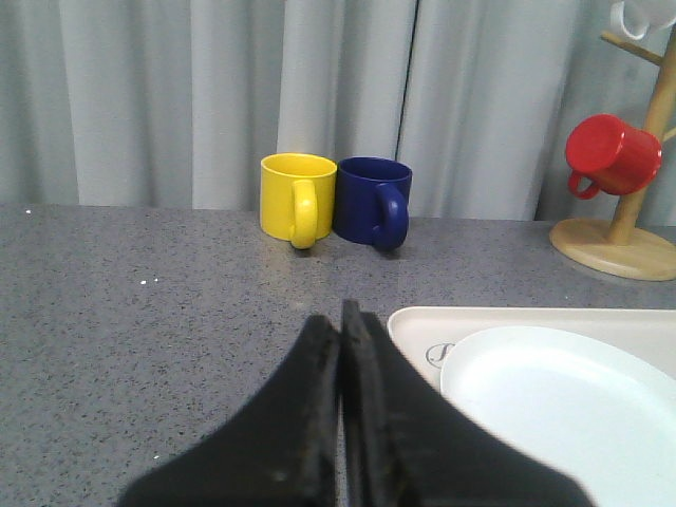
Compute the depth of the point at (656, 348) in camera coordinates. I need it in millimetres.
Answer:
Approx. 461 millimetres.
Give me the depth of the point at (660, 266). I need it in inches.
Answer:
Approx. 23.4 inches.
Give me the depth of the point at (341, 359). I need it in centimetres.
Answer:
Approx. 11.2 centimetres.
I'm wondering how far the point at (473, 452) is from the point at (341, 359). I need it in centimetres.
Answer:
Approx. 5.0 centimetres.
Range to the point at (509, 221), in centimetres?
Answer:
Approx. 71.4 centimetres.
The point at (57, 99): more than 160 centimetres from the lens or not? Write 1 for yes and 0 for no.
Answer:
0
